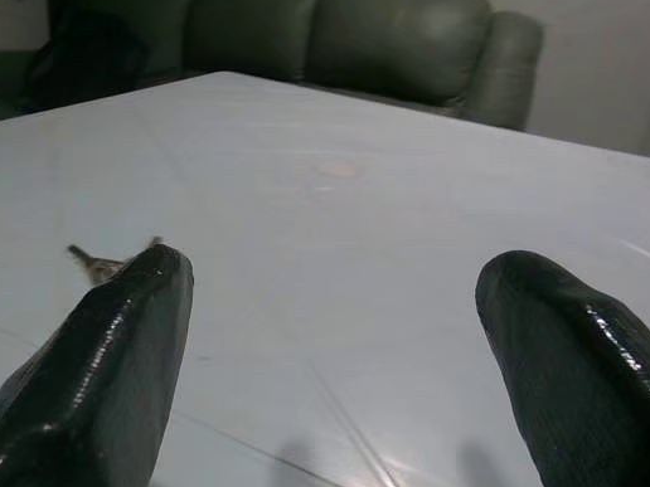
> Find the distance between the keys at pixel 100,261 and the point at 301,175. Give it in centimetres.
Somewhere around 24.1 centimeters.
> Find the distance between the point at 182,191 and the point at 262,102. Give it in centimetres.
Somewhere around 45.6 centimeters.
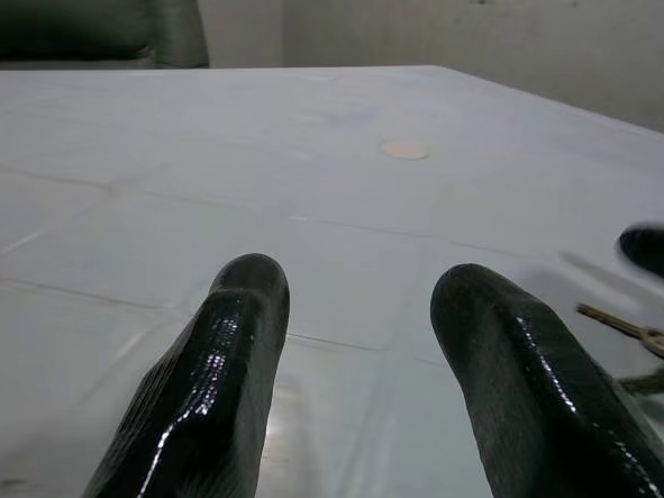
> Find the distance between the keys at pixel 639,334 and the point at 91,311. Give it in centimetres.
Somewhere around 26.2 centimeters.
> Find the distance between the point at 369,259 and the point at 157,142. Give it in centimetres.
Somewhere around 24.4 centimeters.
